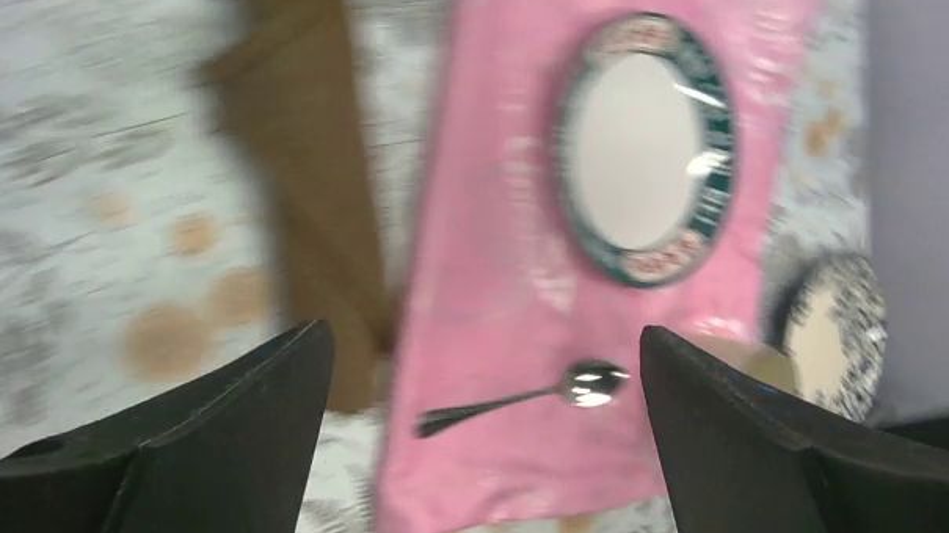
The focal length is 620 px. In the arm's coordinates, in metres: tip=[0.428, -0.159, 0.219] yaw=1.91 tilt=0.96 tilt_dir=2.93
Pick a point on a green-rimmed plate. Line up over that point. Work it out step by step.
Green-rimmed plate: pixel (647, 138)
Spot straight below the gripper: (249, 263)
Gap right in the image ≈ 0.289 m
Gap up in the image ≈ 0.078 m
Image right, in the arm's axes = (cos(yaw), sin(yaw)) = (cos(1.91), sin(1.91)) = (-0.333, 0.943)
Image up, in the arm's axes = (-sin(yaw), cos(yaw)) = (-0.943, -0.333)
Move = gap right × image right + gap up × image up = 0.289 × (-0.333, 0.943) + 0.078 × (-0.943, -0.333) = (-0.170, 0.247) m
Goal = tip + move = (0.428, -0.159) + (-0.170, 0.247) = (0.258, 0.088) m
Distance to move = √((-0.170)² + 0.247²) = 0.300 m
Lined up before the move (within 0.02 m)? 0.300 ≥ 0.02, so no
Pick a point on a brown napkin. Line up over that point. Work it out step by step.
Brown napkin: pixel (287, 80)
Spot straight below the gripper: (249, 263)
Gap right in the image ≈ 0.018 m
Gap up in the image ≈ 0.091 m
Image right, in the arm's axes = (cos(yaw), sin(yaw)) = (cos(1.91), sin(1.91)) = (-0.333, 0.943)
Image up, in the arm's axes = (-sin(yaw), cos(yaw)) = (-0.943, -0.333)
Move = gap right × image right + gap up × image up = 0.018 × (-0.333, 0.943) + 0.091 × (-0.943, -0.333) = (-0.092, -0.013) m
Goal = tip + move = (0.428, -0.159) + (-0.092, -0.013) = (0.336, -0.172) m
Distance to move = √((-0.092)² + (-0.013)²) = 0.093 m
Lined up before the move (within 0.02 m)? 0.093 ≥ 0.02, so no
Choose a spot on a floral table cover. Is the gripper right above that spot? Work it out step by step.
Floral table cover: pixel (137, 271)
Spot straight below the gripper: (249, 263)
Gap right in the image ≈ -0.050 m
Gap up in the image ≈ -0.001 m
Image right, in the arm's axes = (cos(yaw), sin(yaw)) = (cos(1.91), sin(1.91)) = (-0.333, 0.943)
Image up, in the arm's axes = (-sin(yaw), cos(yaw)) = (-0.943, -0.333)
Move = gap right × image right + gap up × image up = -0.050 × (-0.333, 0.943) + (-0.001) × (-0.943, -0.333) = (0.018, -0.047) m
Goal = tip + move = (0.428, -0.159) + (0.018, -0.047) = (0.446, -0.206) m
Distance to move = √(0.018² + (-0.047)²) = 0.050 m
Lined up (within 0.02 m)? 0.050 ≥ 0.02, so no
